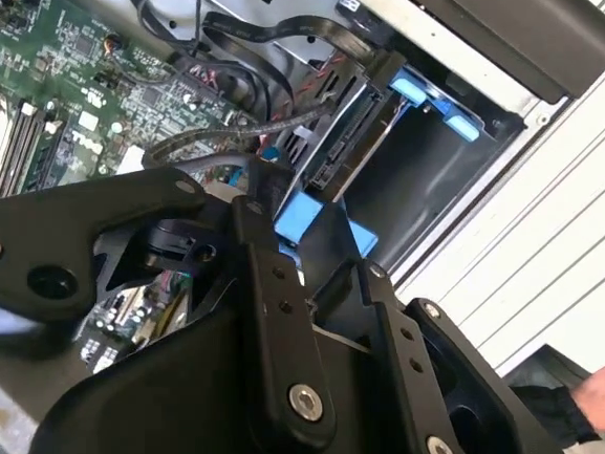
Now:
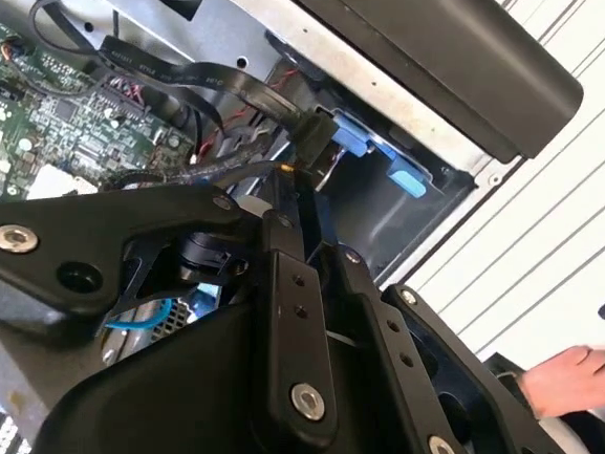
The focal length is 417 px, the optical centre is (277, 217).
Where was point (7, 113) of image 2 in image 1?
[103, 101]
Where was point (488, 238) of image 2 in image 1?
[541, 217]
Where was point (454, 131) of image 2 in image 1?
[504, 75]
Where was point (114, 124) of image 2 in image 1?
[192, 107]
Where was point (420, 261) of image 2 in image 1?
[475, 200]
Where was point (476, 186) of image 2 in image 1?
[525, 126]
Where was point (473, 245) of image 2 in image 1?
[526, 225]
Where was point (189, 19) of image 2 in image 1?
[268, 3]
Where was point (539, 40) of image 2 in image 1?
hidden
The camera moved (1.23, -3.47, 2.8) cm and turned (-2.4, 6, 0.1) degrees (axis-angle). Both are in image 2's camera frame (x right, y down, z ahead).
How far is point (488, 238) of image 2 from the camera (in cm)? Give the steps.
In image 1: (541, 217)
Lens distortion: small
Without the rotation = (541, 217) rotated by (2.4, -6, -0.1) degrees = (484, 200)
Shift in y = 200 − 238 = -38 px
Pixels from centre = 200 − 217 = -17 px
Depth = (focal length × move down − pixels from centre × move ahead) ÷ shift = (417 × (-3.47) − (-17) × 2.8) ÷ (-38) = (-1446.99 − (-47.6)) ÷ (-38) = -1399.39 ÷ (-38) = 36.8 cm
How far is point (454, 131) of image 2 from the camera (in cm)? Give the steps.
In image 1: (504, 75)
Lens distortion: small
Without the rotation = (504, 75) rotated by (2.4, -6, -0.1) degrees = (453, 62)
Shift in y = 62 − 131 = -69 px
Pixels from centre = 62 − 217 = -155 px
Depth = (focal length × move down − pixels from centre × move ahead) ÷ shift = (417 × (-3.47) − (-155) × 2.8) ÷ (-69) = (-1446.99 − (-434)) ÷ (-69) = -1012.99 ÷ (-69) = 14.7 cm
